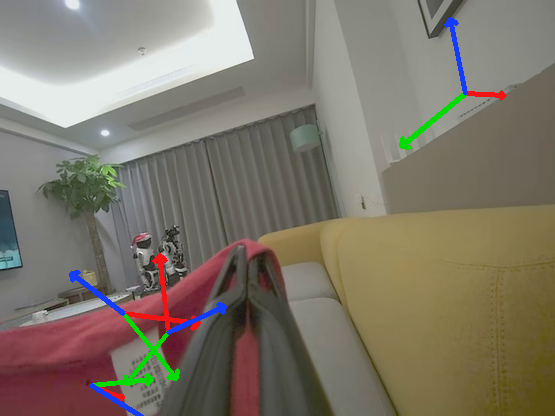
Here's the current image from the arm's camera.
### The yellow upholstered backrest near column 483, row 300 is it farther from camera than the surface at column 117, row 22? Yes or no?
No

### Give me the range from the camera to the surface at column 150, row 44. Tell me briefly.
I'd say 2.48 m.

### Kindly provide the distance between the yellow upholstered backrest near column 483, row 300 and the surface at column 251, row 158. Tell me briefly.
Straight line: 3.46 m.

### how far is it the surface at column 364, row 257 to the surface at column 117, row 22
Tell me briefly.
Somewhere around 2.58 m.

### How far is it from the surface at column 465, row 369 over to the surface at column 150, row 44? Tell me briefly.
Best guess: 3.01 m.

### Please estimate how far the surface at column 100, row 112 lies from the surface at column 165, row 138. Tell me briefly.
Best guess: 0.89 m.

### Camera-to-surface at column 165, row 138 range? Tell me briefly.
I'd say 3.72 m.

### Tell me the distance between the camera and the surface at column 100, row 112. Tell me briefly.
Roughly 2.94 m from the viewpoint.

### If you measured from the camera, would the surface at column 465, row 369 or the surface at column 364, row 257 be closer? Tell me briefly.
The surface at column 465, row 369 is nearer the lens.

